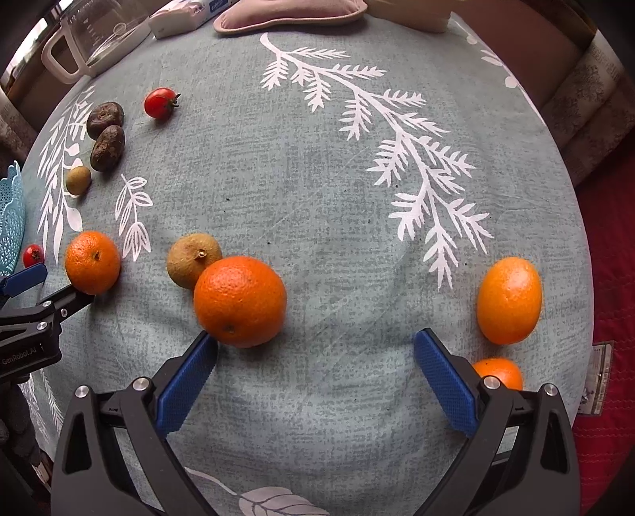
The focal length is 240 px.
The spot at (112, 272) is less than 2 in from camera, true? no
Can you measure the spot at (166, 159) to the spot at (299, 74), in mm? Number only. 115
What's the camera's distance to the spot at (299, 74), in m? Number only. 0.144
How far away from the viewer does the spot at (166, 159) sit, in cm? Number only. 13.6
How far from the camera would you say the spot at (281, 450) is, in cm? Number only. 9.5
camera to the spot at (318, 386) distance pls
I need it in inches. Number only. 4.2
